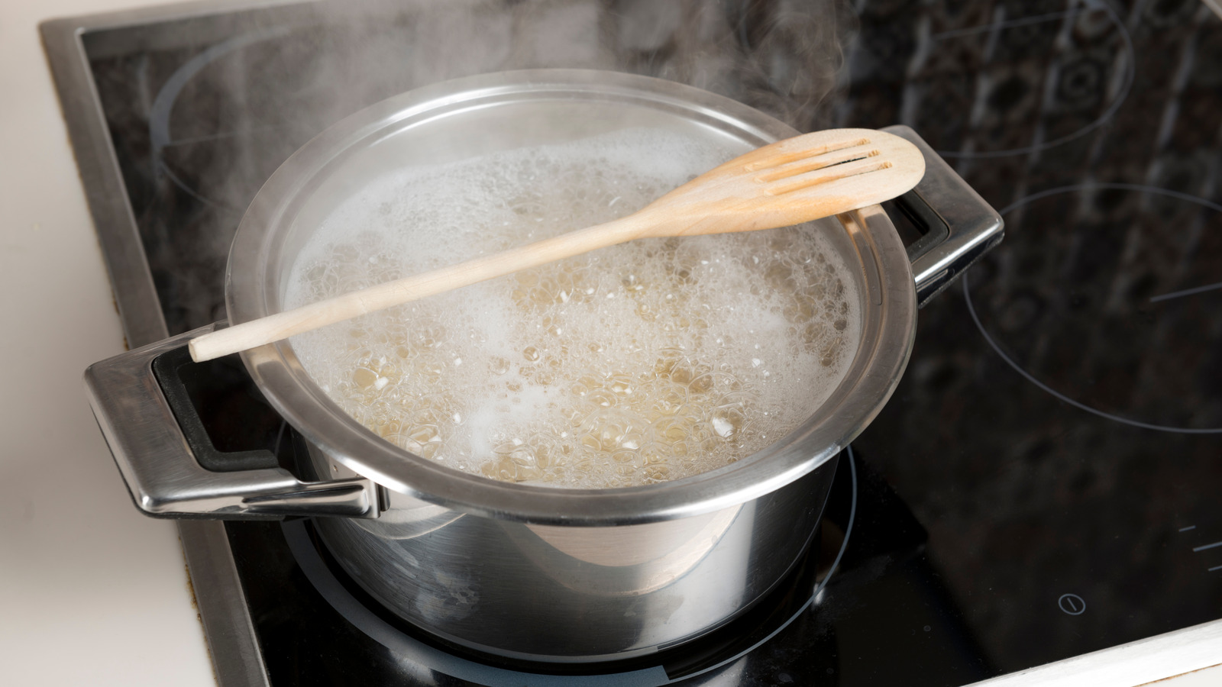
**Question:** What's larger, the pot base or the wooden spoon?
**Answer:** the wooden spoon

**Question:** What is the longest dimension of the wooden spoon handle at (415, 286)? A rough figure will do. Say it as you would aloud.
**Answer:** one hundred eighty millimetres

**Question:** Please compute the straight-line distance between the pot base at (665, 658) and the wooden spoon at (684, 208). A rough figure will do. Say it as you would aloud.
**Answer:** one hundred eighty-one millimetres

